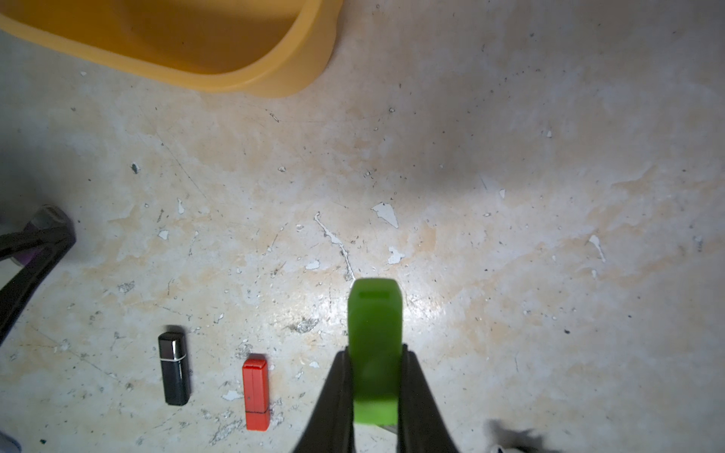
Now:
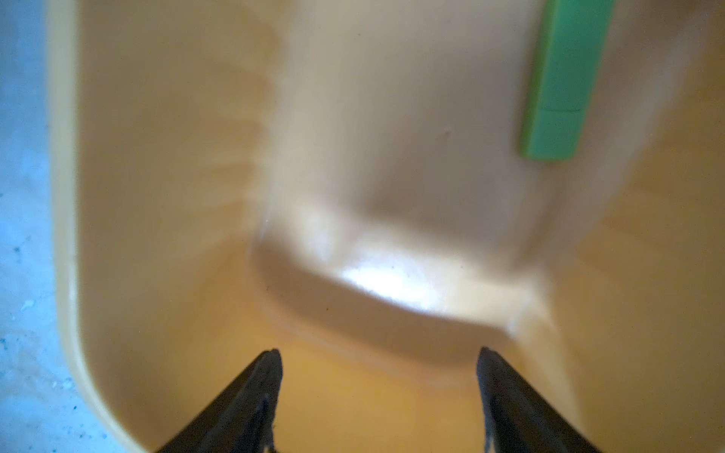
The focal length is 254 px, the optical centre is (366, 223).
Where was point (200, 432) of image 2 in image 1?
on the gripper
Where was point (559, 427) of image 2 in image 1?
on the gripper
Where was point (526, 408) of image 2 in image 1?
on the gripper
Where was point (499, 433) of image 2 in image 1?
on the gripper
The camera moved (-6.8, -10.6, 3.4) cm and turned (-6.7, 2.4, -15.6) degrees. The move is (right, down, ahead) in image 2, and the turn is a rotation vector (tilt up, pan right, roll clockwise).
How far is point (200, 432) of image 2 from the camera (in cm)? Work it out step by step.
Match in image 1: it moves with the camera, so can't triangulate
Depth ≈ 6.5 cm
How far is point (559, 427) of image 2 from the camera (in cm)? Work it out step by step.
Match in image 1: it moves with the camera, so can't triangulate
Depth ≈ 6.0 cm
